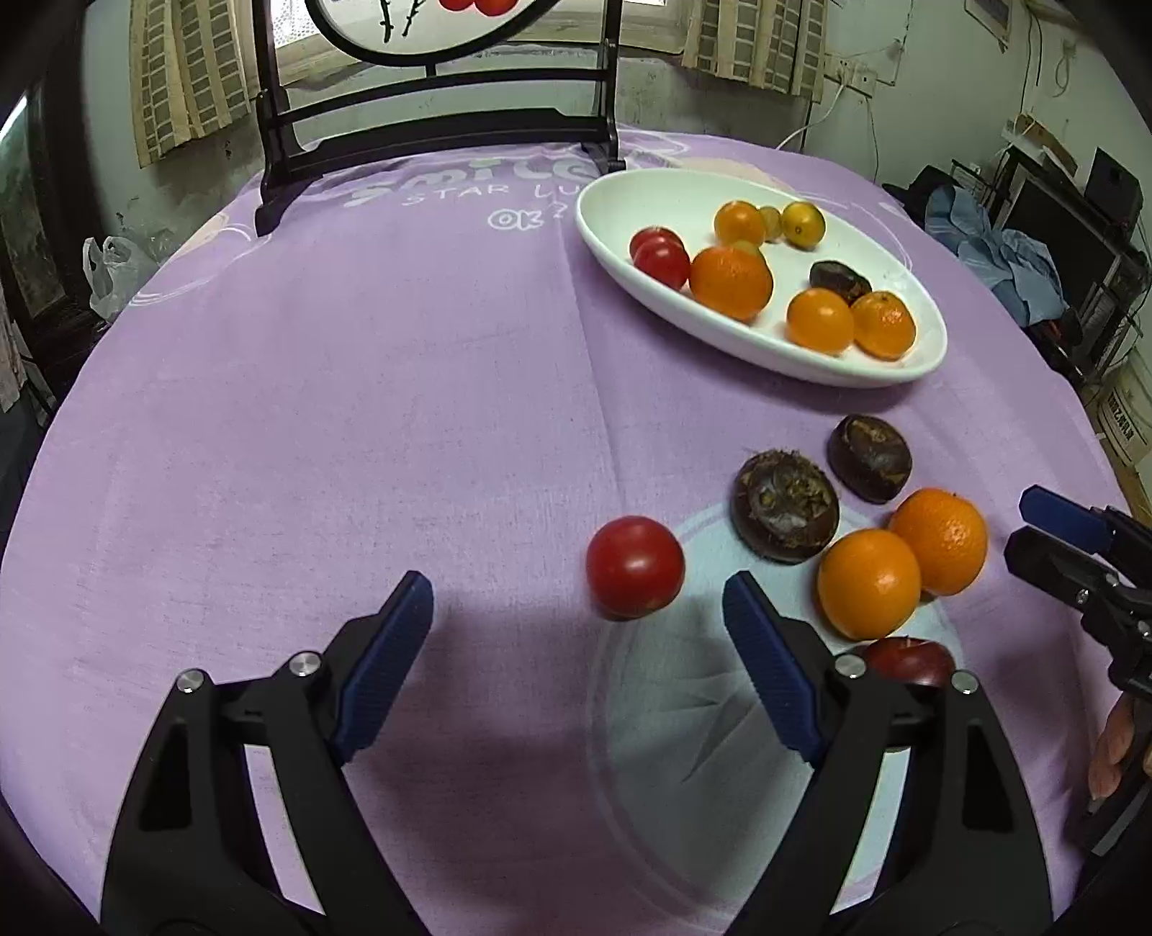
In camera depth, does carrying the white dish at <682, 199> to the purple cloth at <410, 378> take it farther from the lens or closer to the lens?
closer
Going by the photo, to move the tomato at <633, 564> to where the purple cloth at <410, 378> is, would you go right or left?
left
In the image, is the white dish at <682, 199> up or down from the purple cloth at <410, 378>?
up
